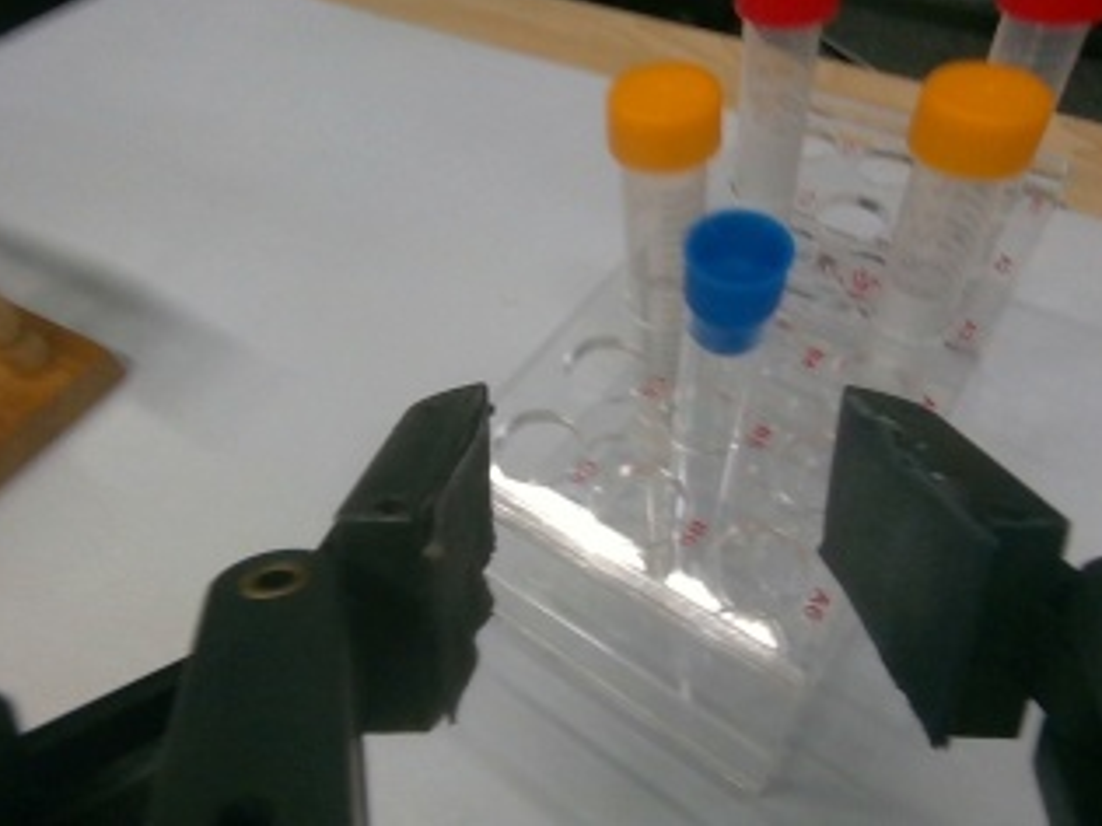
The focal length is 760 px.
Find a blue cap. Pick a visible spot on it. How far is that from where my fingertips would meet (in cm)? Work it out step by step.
Where the fingertips would meet: at (646, 449), depth ≈ 11.2 cm
Blue cap: at (739, 239), depth ≈ 11.5 cm
Ahead = object depth - fingertip depth = 11.5 - 11.2 = 0.3 cm
Right of the fingertips ≈ 1.4 cm
Down from the fingertips ≈ -3.1 cm
Distance = √(ahead² + right² + down²) = √(0.3² + 1.4² + (-3.1)²) = 3.4 cm
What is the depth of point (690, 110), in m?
0.131
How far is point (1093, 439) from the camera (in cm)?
22.5
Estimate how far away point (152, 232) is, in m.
0.326
